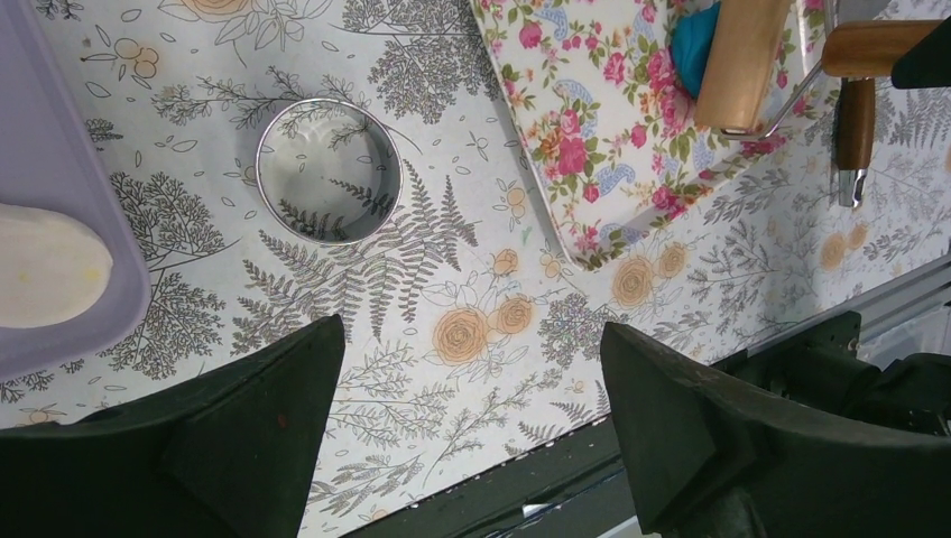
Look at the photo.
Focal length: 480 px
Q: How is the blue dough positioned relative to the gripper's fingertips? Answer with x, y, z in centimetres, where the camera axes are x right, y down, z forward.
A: (14.7, -17.7, 17.4)
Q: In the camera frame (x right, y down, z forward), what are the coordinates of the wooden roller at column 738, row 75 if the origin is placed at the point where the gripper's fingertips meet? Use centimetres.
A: (16.9, -14.5, 15.6)
